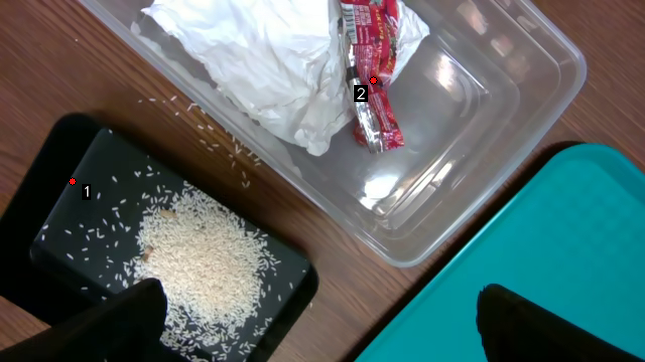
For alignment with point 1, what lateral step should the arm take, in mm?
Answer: Left by 249 millimetres.
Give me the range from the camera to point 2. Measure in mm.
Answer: 268 millimetres.
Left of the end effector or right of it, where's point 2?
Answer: Right.
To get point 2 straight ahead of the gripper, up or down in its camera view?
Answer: Up.
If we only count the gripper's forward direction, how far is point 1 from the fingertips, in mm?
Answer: 217 millimetres.
